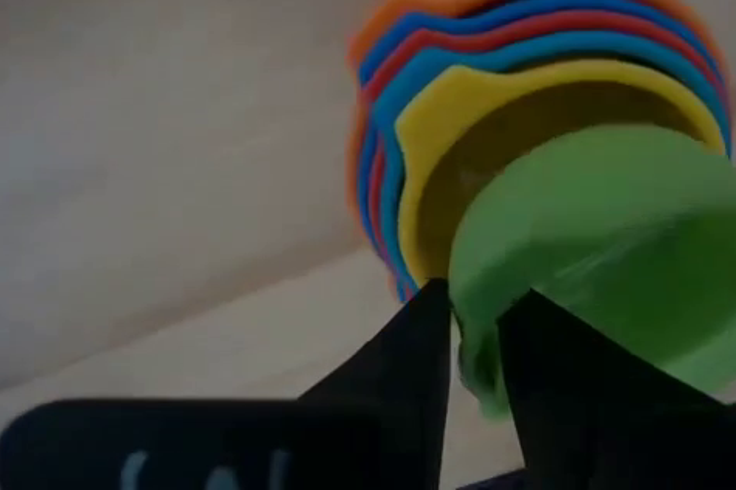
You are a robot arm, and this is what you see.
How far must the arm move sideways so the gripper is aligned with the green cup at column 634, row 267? 4cm right.
